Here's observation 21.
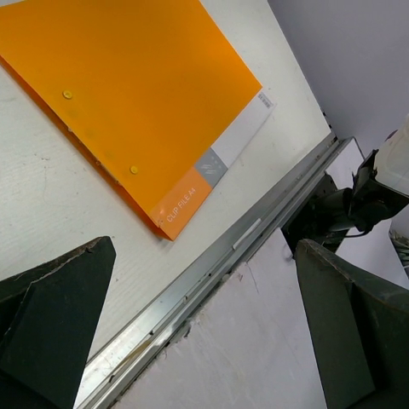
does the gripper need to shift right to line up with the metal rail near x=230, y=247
yep
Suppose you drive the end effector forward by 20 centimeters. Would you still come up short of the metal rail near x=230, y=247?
nope
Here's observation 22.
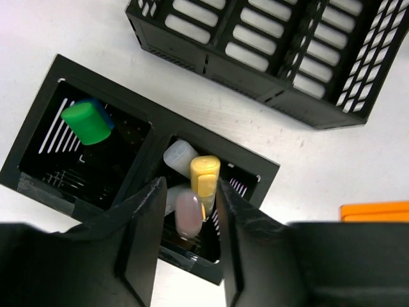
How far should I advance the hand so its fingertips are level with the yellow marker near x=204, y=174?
3.0 centimeters
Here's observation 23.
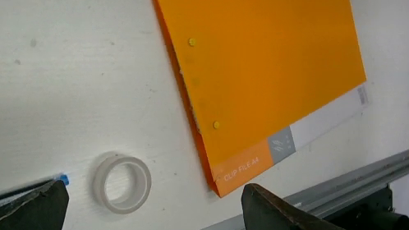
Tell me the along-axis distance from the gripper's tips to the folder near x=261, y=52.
24.1 centimeters
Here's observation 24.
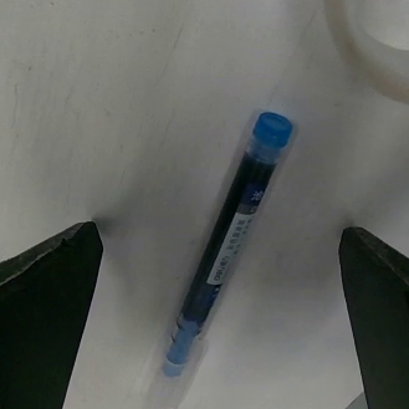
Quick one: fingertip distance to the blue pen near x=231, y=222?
0.9 centimeters
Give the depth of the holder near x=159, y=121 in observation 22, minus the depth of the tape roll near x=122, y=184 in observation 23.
-11.2 centimeters
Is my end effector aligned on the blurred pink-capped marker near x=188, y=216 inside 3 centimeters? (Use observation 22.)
nope
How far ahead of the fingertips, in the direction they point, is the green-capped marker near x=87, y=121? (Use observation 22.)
6.6 centimeters
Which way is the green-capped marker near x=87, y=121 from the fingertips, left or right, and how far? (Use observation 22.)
8.5 centimeters to the left
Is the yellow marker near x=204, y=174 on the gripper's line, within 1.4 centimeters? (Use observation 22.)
nope
